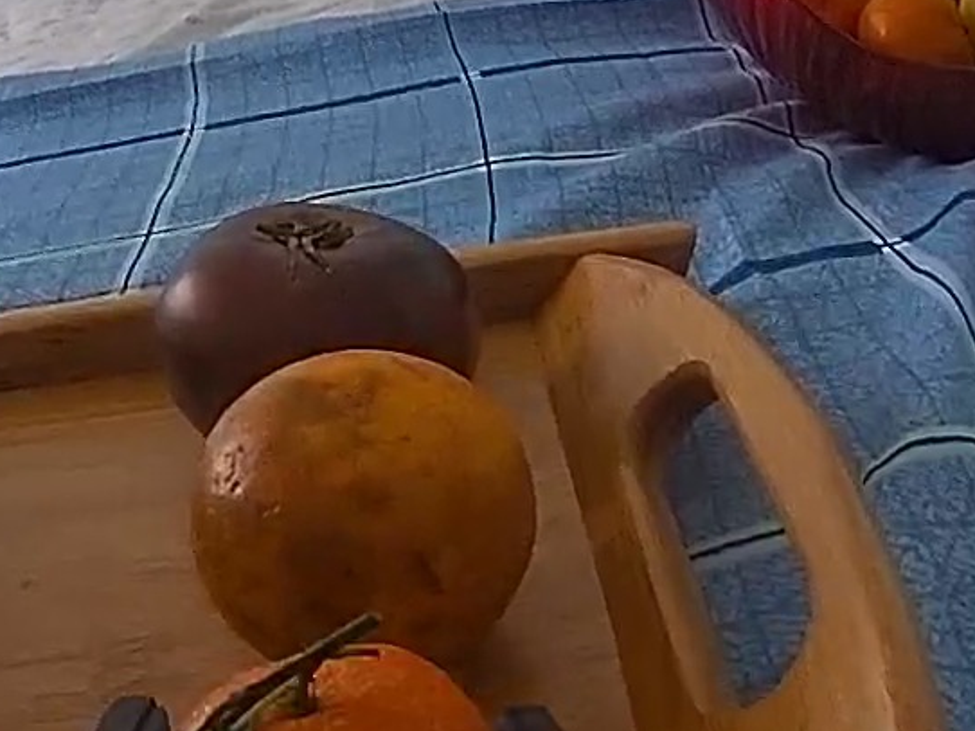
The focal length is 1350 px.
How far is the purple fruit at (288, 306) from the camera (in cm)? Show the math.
Real size ≈ 6.3 cm
Opposite edges: (157, 333), (466, 270)
Apparent size = √((466 − 157)² + (333 − 270)²) = 315 px
Distance = focal length × real size ÷ apparent size = 1350 × 6.3 ÷ 315 = 27.0 cm
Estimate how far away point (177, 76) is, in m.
0.569
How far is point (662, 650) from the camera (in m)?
0.203
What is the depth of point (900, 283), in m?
0.308
